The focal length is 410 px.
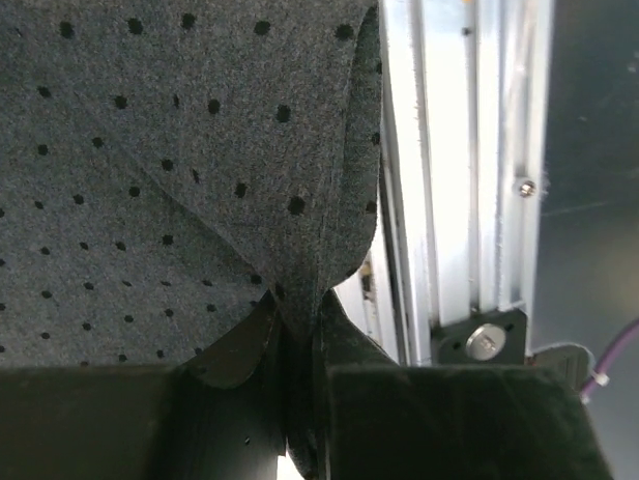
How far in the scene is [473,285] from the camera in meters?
0.26

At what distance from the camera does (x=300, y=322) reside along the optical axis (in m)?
0.11

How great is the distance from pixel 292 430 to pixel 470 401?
9.1 centimetres

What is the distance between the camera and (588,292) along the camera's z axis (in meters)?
0.29

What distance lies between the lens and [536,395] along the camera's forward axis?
33 millimetres

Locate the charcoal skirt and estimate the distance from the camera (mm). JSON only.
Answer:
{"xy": [142, 148], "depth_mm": 134}

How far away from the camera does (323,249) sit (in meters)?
0.12

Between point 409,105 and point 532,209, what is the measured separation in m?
0.11

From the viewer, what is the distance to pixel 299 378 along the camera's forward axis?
0.353 feet

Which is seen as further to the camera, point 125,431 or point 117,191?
point 117,191

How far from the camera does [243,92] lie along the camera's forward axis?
11.7 cm

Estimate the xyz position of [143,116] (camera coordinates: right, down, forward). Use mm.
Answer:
(-57, -40, 130)

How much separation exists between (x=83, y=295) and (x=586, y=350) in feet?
1.13

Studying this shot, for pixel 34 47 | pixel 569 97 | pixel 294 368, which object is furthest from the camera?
pixel 569 97

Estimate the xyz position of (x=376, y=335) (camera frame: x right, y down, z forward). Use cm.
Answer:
(3.6, 6.0, 25.5)

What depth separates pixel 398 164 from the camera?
0.697 feet

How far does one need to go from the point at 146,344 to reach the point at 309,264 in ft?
0.28

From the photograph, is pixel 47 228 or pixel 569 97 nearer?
pixel 47 228
